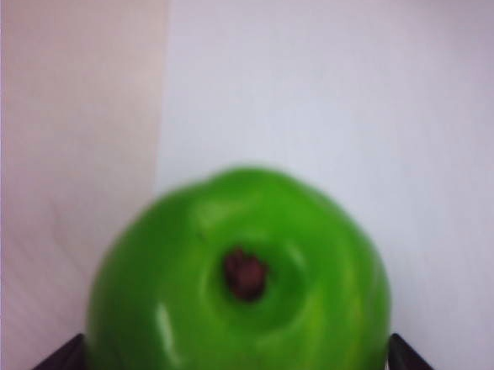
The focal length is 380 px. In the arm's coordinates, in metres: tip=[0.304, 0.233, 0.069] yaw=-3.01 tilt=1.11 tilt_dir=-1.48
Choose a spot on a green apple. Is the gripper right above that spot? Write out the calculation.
Green apple: pixel (239, 301)
Going straight down, the gripper lands at: (238, 338)
Error right in the picture ≈ 0.000 m
Error up in the picture ≈ 0.002 m
Picture right, in the arm's axes = (cos(yaw), sin(yaw)) = (cos(-3.01), sin(-3.01)) = (-0.991, -0.131)
Picture up, in the arm's axes = (-sin(yaw), cos(yaw)) = (0.131, -0.991)
Move = error right × picture right + error up × picture up = 0.000 × (-0.991, -0.131) + 0.002 × (0.131, -0.991) = (0.000, -0.002) m
New position = tip + move = (0.304, 0.233) + (0.000, -0.002) = (0.304, 0.231) m
Distance to move = √(0.000² + (-0.002)²) = 0.002 m
Lined up (within 0.02 m)? 0.002 < 0.02, so yes
